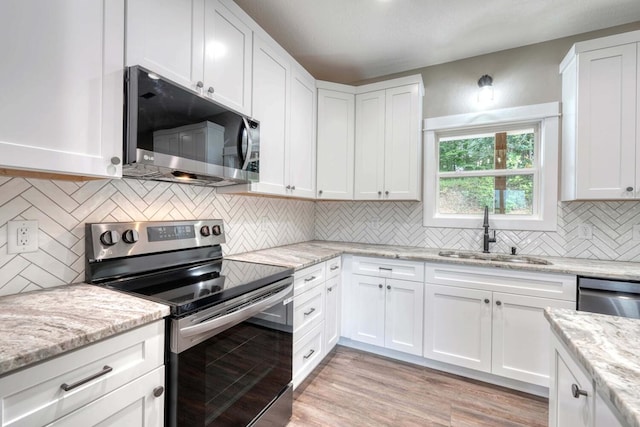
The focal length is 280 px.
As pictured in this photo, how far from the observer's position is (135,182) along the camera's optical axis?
1.53m

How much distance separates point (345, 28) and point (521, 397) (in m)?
2.97

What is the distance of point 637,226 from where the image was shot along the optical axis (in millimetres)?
2092

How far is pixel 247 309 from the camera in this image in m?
1.31

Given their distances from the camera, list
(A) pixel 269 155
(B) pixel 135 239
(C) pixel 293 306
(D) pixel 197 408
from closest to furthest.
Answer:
(D) pixel 197 408 < (B) pixel 135 239 < (C) pixel 293 306 < (A) pixel 269 155

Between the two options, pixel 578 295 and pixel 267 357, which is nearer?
pixel 267 357

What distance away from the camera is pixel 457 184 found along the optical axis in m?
2.74

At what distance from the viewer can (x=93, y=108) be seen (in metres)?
1.06

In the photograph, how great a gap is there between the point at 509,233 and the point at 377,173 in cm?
126

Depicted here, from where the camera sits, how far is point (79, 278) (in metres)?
1.29

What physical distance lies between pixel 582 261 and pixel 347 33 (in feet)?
8.20

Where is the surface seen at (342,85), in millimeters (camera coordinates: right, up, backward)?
(220, 1249, -2777)

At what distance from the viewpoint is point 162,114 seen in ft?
4.06

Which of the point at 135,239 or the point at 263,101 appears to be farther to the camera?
the point at 263,101

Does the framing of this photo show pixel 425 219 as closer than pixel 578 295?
No

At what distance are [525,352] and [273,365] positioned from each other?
1.71 metres

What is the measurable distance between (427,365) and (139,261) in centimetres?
221

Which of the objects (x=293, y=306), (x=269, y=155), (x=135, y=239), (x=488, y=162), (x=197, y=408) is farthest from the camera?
(x=488, y=162)

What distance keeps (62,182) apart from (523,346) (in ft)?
9.24

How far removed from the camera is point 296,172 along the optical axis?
95.0 inches

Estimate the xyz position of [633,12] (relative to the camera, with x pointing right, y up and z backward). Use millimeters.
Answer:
(2246, 1440, -2039)

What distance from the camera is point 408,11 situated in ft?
6.63

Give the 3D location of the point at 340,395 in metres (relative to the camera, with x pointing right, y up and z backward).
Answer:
(0.14, -1.23, -1.93)
